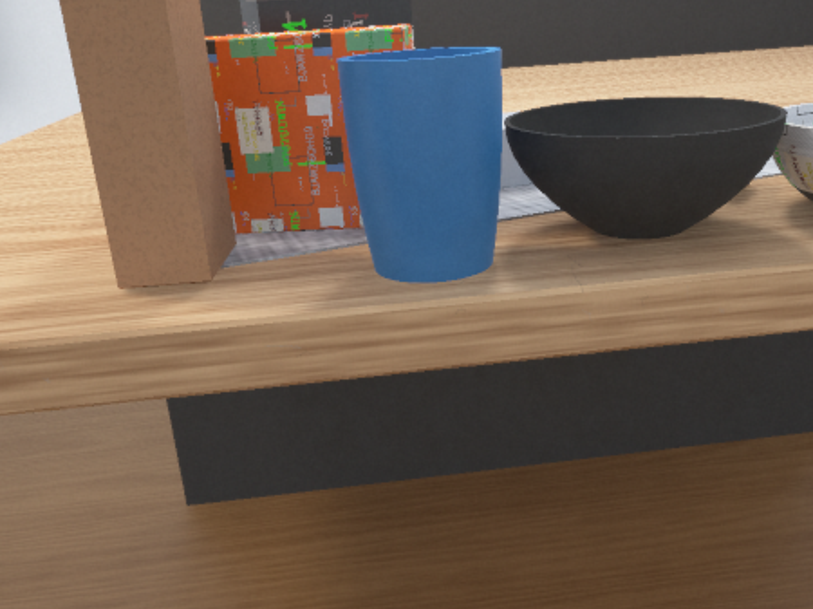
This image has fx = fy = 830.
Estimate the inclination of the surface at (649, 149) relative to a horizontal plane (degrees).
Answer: 82°
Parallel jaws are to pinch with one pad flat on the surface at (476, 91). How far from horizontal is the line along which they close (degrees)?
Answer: 1°
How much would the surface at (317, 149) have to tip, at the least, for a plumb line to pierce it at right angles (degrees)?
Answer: 90°
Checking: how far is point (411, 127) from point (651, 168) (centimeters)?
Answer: 9 centimeters
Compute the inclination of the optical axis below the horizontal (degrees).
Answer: 20°
